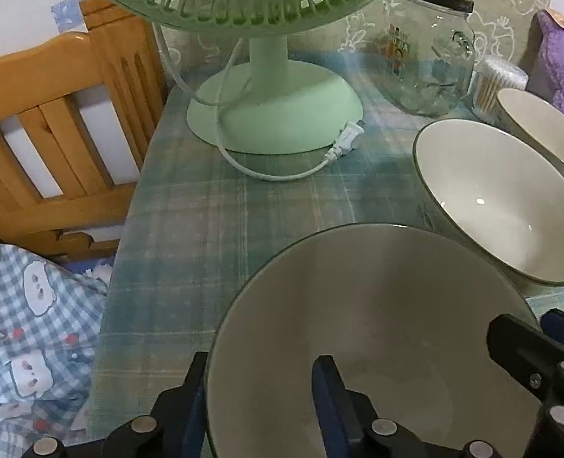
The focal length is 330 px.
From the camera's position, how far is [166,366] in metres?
0.16

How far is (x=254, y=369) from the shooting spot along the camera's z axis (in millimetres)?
111

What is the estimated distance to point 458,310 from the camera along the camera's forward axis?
0.13 meters

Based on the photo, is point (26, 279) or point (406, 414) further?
point (26, 279)

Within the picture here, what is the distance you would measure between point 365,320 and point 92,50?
0.41 m

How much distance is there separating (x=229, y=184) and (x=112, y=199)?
36.7 cm

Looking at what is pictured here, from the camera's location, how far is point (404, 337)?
14.2 centimetres

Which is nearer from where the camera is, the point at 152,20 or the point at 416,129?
the point at 152,20

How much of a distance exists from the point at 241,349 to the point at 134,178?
479mm

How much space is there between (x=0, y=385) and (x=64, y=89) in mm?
427

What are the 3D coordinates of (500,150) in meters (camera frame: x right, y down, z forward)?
(0.150, -0.059, 0.190)

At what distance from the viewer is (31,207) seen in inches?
19.79

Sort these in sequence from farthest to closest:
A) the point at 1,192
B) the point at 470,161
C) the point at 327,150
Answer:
the point at 1,192
the point at 327,150
the point at 470,161

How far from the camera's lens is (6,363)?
1.111 feet

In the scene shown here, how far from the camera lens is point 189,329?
0.574 feet

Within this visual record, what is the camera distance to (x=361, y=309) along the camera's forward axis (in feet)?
0.47

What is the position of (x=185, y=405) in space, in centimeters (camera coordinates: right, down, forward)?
(-2.6, 4.7, 7.8)
